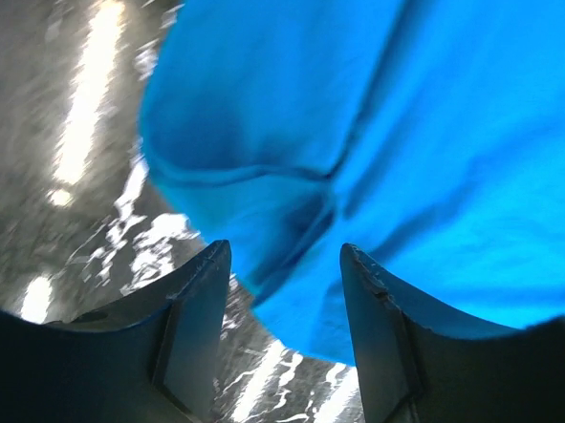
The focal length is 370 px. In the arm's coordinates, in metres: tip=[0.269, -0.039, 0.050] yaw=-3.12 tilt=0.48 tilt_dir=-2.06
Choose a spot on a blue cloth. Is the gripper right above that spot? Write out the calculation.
Blue cloth: at (402, 116)
Where the gripper would land: (269, 216)
Error right in the picture ≈ 0.064 m
Error up in the picture ≈ 0.045 m
Picture right, in the arm's axes = (cos(yaw), sin(yaw)) = (cos(-3.12), sin(-3.12)) = (-1.000, -0.022)
Picture up, in the arm's axes = (-sin(yaw), cos(yaw)) = (0.022, -1.000)
Move = error right × picture right + error up × picture up = 0.064 × (-1.000, -0.022) + 0.045 × (0.022, -1.000) = (-0.063, -0.046) m
Target = tip + move = (0.269, -0.039) + (-0.063, -0.046) = (0.206, -0.085) m
Distance to move = √((-0.063)² + (-0.046)²) = 0.078 m
Lined up (within 0.02 m)? 0.078 ≥ 0.02, so no
